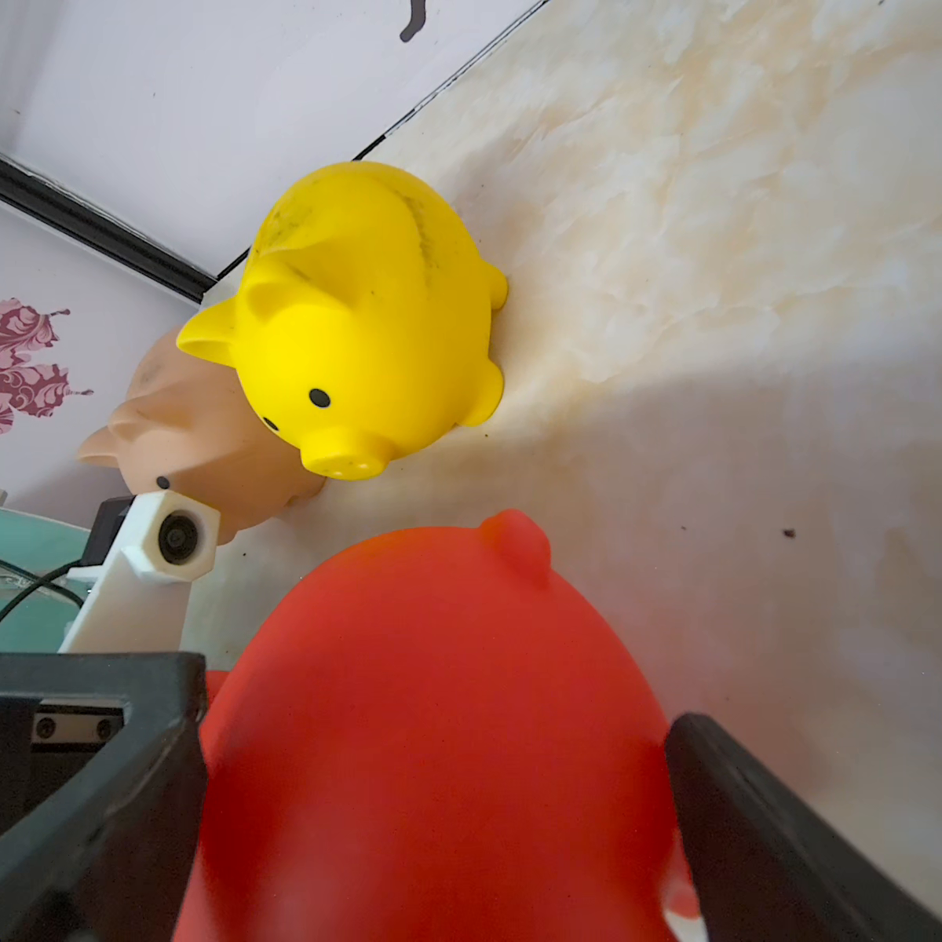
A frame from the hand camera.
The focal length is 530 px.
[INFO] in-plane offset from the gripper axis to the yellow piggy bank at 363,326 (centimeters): left: 2.6, then up: 4.4
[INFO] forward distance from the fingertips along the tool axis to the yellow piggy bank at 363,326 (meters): 0.113
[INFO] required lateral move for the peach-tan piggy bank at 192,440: left
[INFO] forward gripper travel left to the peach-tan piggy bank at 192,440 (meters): 0.169
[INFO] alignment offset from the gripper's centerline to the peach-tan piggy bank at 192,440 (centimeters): left: 12.1, then down: 2.1
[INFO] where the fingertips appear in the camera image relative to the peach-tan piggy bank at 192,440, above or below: below
